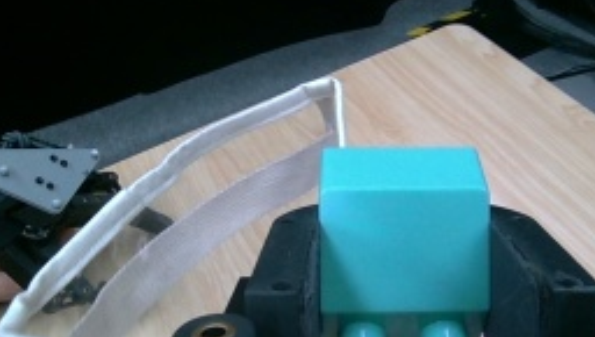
Question: Tell me the distance from the viewpoint to the teal building block at (400, 245).
1: 0.274 metres 2: 0.053 metres 3: 0.092 metres 4: 0.159 metres
Answer: 3

Question: Tell me how far into the scene pixel (131, 198) sits, measured from the camera.
1: 0.220 metres 2: 0.124 metres 3: 0.391 metres 4: 0.695 metres
Answer: 1

Question: Which has more distance from the camera: pixel (138, 131) or pixel (354, 108)?
1: pixel (354, 108) 2: pixel (138, 131)
Answer: 2

Question: Tell me: pixel (201, 280) or pixel (591, 70), which is nearer the camera?
1: pixel (201, 280) 2: pixel (591, 70)
Answer: 1

Question: Find the depth of pixel (245, 84).
1: 1.564 metres 2: 2.524 metres
Answer: 1

Question: Could you estimate how far pixel (247, 42) is from the camera?
1: 6.046 metres 2: 3.056 metres 3: 1.545 metres
Answer: 3

